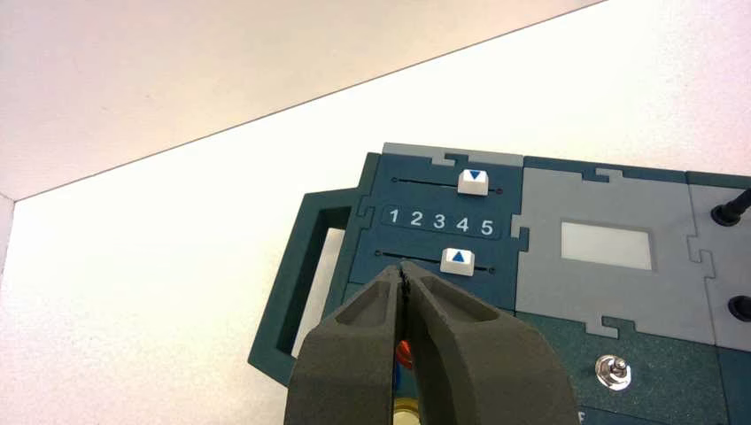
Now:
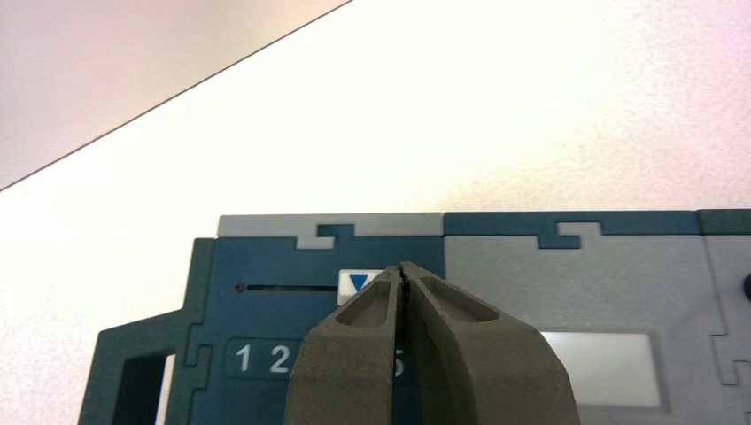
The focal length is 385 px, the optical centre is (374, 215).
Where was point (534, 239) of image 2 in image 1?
[580, 174]
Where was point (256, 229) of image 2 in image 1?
[407, 151]
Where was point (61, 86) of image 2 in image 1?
[269, 73]
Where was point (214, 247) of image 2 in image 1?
[380, 158]
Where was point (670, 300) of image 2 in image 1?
[663, 215]
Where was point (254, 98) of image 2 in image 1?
[384, 102]
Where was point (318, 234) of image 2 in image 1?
[445, 158]
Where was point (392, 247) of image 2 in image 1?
[491, 169]
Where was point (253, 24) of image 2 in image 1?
[393, 54]
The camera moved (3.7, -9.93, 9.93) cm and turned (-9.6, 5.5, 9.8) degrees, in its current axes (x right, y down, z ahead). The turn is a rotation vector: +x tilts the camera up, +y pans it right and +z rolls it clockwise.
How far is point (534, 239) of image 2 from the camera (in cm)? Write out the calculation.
In image 1: (580, 174)
Lens distortion: small
Corrected for the turn = (580, 174) rotated by (9.6, -5.5, -9.8) degrees = (526, 79)
Shift in y = 79 − 239 = -160 px
Pixels from centre = 79 − 215 = -136 px
Depth = (focal length × move down − pixels from centre × move ahead) / shift = (385 × (-9.93) − (-136) × 9.93) / (-160) = (-3823.05 − (-1350.48)) / (-160) = -2472.57 / (-160) = 15.5 cm
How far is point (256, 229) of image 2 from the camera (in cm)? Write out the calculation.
In image 1: (407, 151)
Lens distortion: small
Corrected for the turn = (407, 151) rotated by (9.6, -5.5, -9.8) degrees = (353, 81)
Shift in y = 81 − 229 = -148 px
Pixels from centre = 81 − 215 = -134 px
Depth = (focal length × move down − pixels from centre × move ahead) / shift = (385 × (-9.93) − (-134) × 9.93) / (-148) = (-3823.05 − (-1330.62)) / (-148) = -2492.43 / (-148) = 16.8 cm
